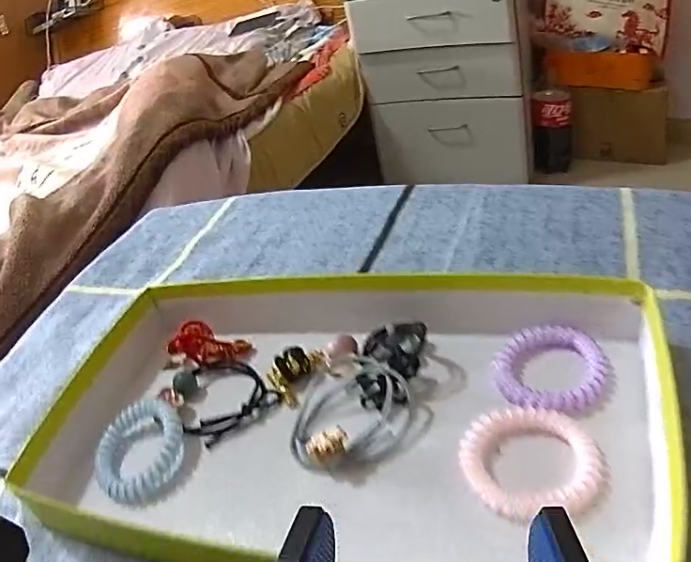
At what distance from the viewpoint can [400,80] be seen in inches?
52.82

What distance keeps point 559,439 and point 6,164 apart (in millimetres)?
1387

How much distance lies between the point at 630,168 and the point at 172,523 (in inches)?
61.07

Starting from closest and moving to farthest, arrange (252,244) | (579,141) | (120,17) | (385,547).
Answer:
1. (385,547)
2. (252,244)
3. (579,141)
4. (120,17)

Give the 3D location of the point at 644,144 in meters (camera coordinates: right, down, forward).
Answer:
(0.806, -0.410, 1.426)

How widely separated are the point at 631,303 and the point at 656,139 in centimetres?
143.0

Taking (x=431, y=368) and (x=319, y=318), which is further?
(x=319, y=318)

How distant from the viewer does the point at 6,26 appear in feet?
6.217

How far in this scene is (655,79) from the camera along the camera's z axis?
4.505 feet

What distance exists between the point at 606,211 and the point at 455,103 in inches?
42.12

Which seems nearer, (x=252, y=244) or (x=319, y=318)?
(x=319, y=318)

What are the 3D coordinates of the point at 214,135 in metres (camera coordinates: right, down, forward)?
(-0.231, -0.257, 0.975)

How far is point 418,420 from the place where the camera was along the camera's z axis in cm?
24.0

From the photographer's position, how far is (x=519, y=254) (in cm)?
32.6

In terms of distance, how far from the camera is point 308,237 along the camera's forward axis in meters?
0.399

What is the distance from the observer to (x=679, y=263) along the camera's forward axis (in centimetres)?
28.8

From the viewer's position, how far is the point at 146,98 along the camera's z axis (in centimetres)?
94.1
